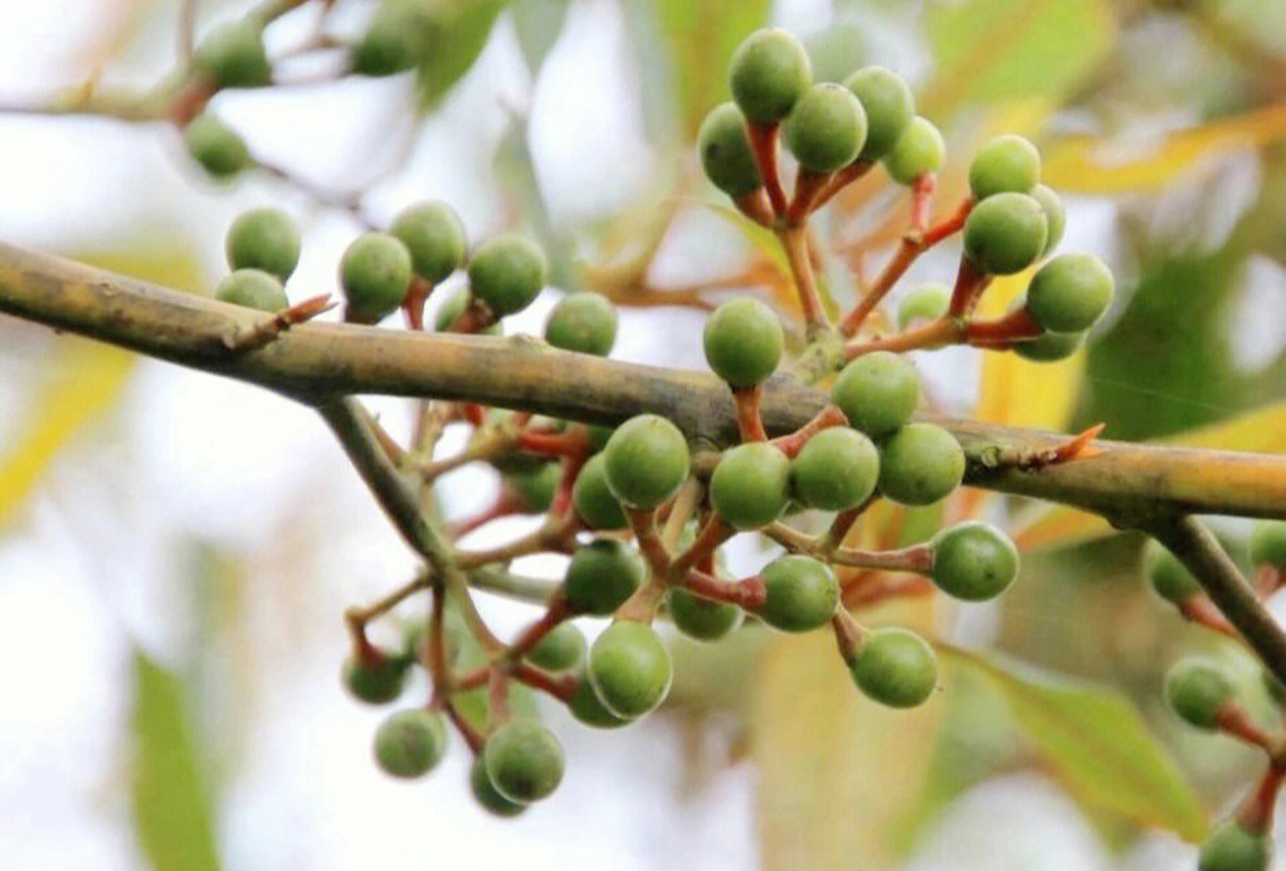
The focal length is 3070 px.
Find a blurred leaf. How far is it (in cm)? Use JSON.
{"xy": [1095, 745], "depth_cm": 32.3}
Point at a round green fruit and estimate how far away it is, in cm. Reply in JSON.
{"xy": [768, 74], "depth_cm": 24.7}
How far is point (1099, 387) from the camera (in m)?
0.388
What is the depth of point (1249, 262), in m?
0.424
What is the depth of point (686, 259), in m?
0.379
